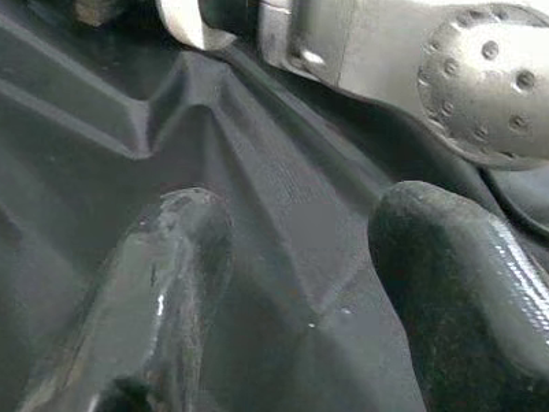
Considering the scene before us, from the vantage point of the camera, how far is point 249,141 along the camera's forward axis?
178mm

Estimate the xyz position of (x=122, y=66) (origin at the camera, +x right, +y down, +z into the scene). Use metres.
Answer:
(-0.049, -0.045, 0.176)

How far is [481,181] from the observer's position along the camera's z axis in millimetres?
208

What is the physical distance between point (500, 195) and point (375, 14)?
9.5cm

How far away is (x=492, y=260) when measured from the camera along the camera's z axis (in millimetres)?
68

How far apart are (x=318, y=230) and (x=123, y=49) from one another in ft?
0.285

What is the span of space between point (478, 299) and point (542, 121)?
0.088m

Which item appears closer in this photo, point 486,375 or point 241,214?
point 486,375

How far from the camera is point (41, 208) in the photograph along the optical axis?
0.445 ft

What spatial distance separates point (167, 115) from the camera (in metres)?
0.172

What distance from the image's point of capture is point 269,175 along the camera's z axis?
0.569 feet

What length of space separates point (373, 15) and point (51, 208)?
98mm

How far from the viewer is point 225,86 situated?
0.618ft

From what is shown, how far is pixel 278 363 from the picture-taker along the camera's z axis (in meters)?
0.135

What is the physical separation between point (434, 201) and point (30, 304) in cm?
8.7

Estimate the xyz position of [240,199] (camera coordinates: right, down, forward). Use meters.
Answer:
(-0.010, -0.002, 0.164)

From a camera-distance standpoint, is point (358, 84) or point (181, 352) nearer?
point (181, 352)

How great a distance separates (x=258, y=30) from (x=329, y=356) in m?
0.099

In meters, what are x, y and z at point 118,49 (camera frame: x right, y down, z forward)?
(-0.051, -0.051, 0.179)

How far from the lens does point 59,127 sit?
0.503ft

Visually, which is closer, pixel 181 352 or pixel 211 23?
pixel 181 352
